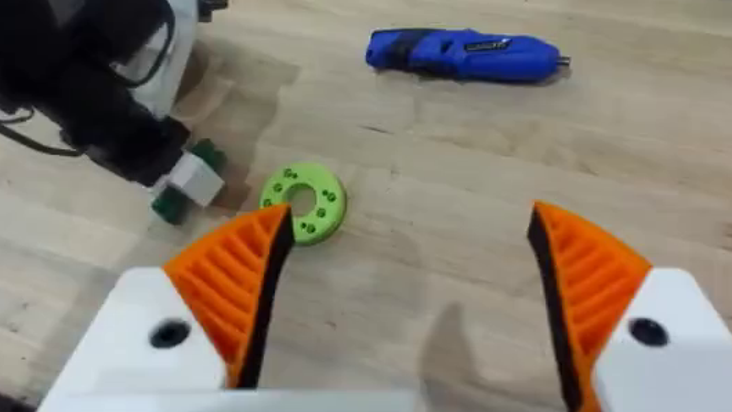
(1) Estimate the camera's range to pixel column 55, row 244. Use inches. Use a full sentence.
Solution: The distance between the lens and pixel column 55, row 244 is 24.1 in.
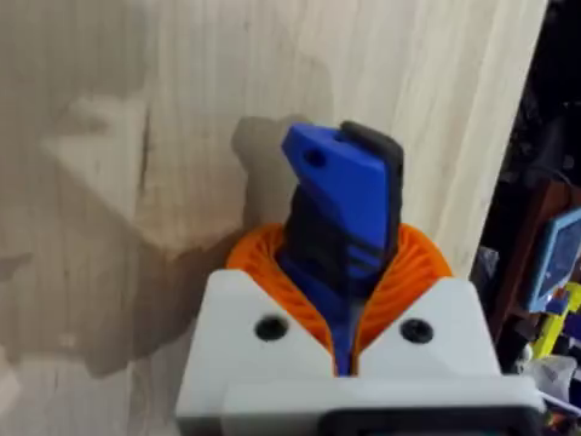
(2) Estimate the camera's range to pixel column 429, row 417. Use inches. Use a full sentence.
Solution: The distance between the lens and pixel column 429, row 417 is 4.0 in.
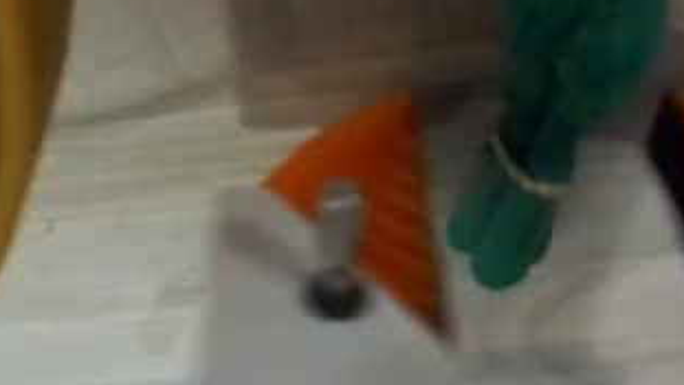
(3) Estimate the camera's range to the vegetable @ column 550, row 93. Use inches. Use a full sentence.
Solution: The distance between the lens and the vegetable @ column 550, row 93 is 6.8 in.
